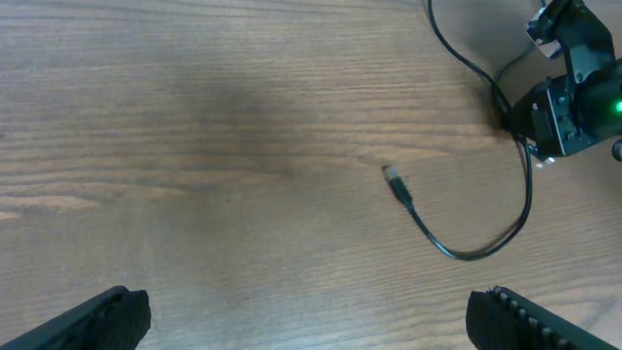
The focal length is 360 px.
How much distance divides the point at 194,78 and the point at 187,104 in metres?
0.031

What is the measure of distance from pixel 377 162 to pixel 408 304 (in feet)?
0.458

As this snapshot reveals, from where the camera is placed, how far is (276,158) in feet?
1.153

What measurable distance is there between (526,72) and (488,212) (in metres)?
0.199

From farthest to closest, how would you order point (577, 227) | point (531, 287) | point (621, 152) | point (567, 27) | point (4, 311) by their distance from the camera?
point (621, 152), point (577, 227), point (531, 287), point (567, 27), point (4, 311)

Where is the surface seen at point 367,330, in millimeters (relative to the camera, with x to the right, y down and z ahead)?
(50, 137, 315)

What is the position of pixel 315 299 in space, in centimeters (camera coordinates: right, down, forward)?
(0.4, 11.0, 31.5)

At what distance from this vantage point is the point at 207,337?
0.955 feet

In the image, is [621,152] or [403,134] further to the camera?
[621,152]

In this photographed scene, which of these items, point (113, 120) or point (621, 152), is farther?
point (621, 152)

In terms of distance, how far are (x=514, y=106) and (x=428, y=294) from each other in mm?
221

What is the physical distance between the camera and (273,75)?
38.1 cm

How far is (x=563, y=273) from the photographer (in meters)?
0.365

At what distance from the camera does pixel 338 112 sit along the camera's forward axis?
38.0 cm

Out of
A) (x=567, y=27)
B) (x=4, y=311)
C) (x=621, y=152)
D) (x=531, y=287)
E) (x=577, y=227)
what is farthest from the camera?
(x=621, y=152)

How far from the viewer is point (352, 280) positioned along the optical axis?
32.6 cm

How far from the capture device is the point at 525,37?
0.466 meters

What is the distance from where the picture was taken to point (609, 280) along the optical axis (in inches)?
14.62

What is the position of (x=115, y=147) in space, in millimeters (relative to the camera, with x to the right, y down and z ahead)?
(-179, -25, 328)

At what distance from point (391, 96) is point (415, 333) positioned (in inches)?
9.54

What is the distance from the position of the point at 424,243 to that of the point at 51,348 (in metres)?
0.329

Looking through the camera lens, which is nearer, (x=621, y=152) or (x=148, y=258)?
(x=148, y=258)

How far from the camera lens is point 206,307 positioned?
29.8 cm
